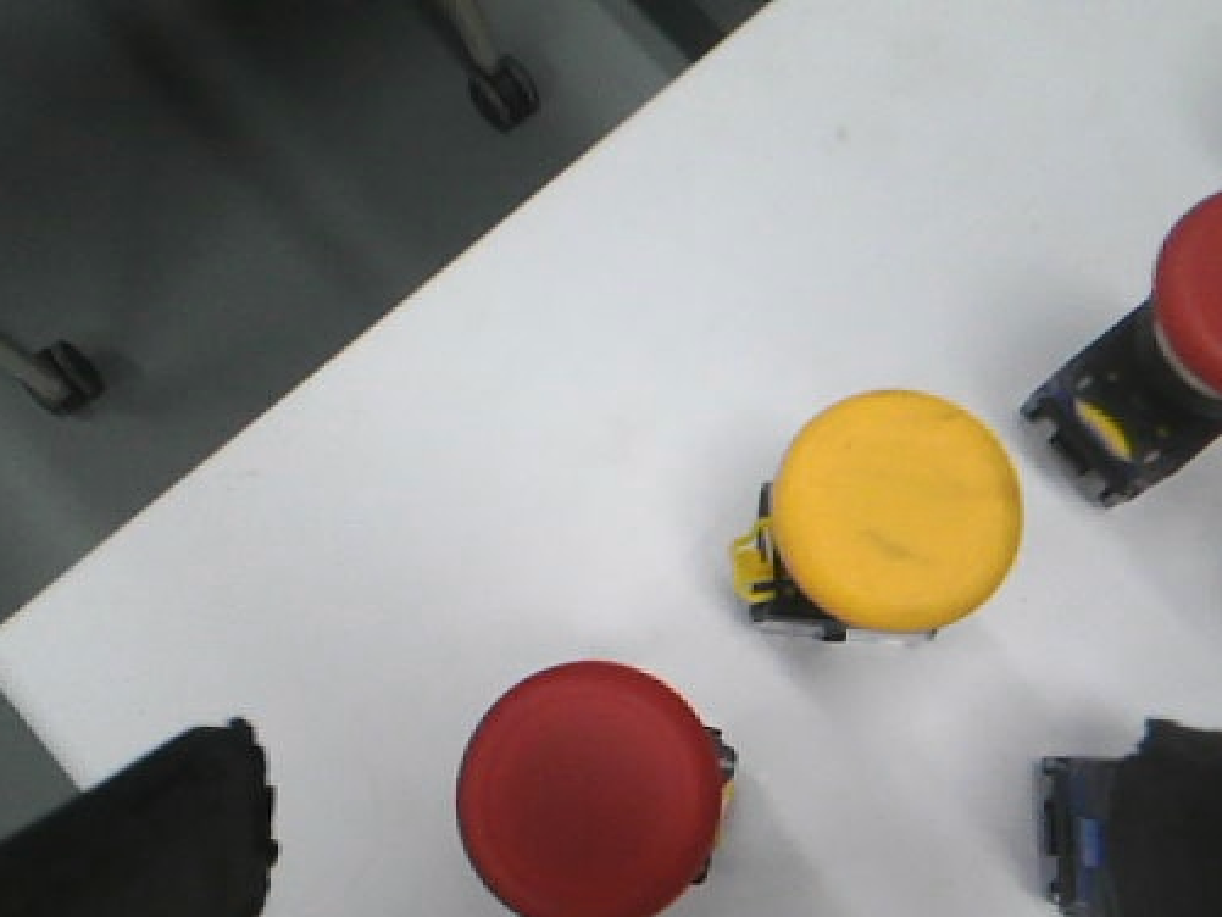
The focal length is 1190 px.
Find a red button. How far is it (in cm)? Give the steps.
Location: (589, 786)
Edges: (457, 796), (720, 796)
Span in the image = 720 − 457 = 263 px
Physical span ≈ 3.8 cm
Distance from the camera = focal length × physical span / span in the image = 1190 × 3.8 / 263 = 17.2 cm
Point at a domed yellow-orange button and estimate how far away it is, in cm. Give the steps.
Location: (893, 493)
Edges: (771, 510), (1020, 510)
Span in the image = 1020 − 771 = 249 px
Physical span ≈ 3.8 cm
Distance from the camera = focal length × physical span / span in the image = 1190 × 3.8 / 249 = 18.2 cm
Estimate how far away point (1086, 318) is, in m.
0.264
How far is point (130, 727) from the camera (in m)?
0.246
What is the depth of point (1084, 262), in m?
0.267
